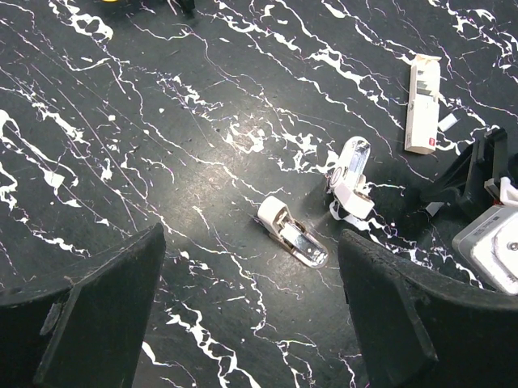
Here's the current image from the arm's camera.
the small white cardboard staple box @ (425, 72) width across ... 3 centimetres
